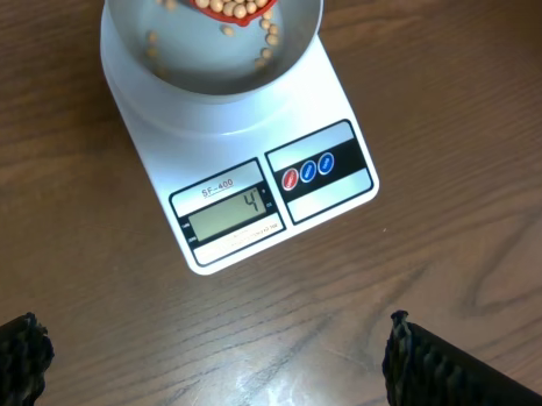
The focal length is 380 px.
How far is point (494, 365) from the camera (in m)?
0.291
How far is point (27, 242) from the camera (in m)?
0.267
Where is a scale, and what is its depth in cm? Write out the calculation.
Pixel: (241, 151)
Edge pixels: (136, 149), (331, 63)
Apparent size = √((331 - 136)² + (149 - 63)²) = 213 px
Physical size ≈ 15.2 cm
Distance = focal length · physical size / apparent size = 380 · 15.2 / 213 = 27.1 cm
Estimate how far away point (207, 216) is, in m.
0.261
